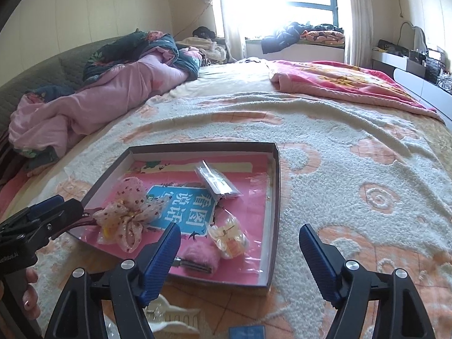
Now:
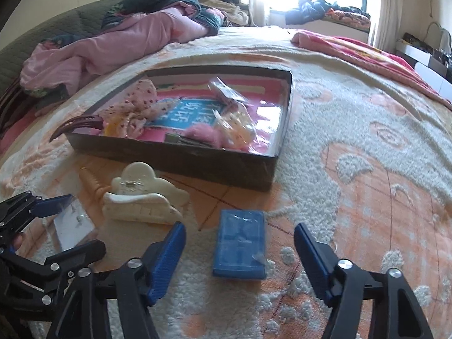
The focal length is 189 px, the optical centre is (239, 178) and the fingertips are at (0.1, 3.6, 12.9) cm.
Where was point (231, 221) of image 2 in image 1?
[238, 337]
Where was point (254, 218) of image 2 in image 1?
[256, 332]
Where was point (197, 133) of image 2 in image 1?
[195, 258]
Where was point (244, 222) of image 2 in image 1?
[248, 337]
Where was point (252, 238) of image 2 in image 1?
out of view
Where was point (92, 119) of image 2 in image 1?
[88, 217]
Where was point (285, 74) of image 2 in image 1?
[270, 147]
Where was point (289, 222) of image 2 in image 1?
[285, 320]
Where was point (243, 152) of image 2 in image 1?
[239, 284]
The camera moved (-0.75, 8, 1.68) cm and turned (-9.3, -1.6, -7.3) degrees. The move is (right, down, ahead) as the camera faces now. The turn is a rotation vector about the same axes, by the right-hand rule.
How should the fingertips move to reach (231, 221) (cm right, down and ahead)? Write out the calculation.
Match in image 1: (238, 337)
Lens distortion: too large to triangulate
Depth by eye ≈ 11.4 cm
Right of the camera = (x − centre x) × depth / focal length = (231 − 239) × 11.4 / 189 = -0.5 cm
Down from the camera = (y − centre y) × depth / focal length = (221 − 178) × 11.4 / 189 = 2.6 cm
Offset = (right, down, depth) − fingertips = (-0.5, 2.6, 11.4) − (0.1, 3.6, 12.9) = (-0.6, -1.0, -1.5) cm
Between the fingers? maybe
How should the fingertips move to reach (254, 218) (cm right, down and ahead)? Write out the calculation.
Match in image 1: (256, 332)
Lens distortion: too large to triangulate
Depth by eye ≈ 11.5 cm
Right of the camera = (x − centre x) × depth / focal length = (254 − 239) × 11.5 / 189 = 0.9 cm
Down from the camera = (y − centre y) × depth / focal length = (218 − 178) × 11.5 / 189 = 2.4 cm
Offset = (right, down, depth) − fingertips = (0.9, 2.4, 11.5) − (0.1, 3.6, 12.9) = (0.8, -1.2, -1.4) cm
Between the fingers? maybe
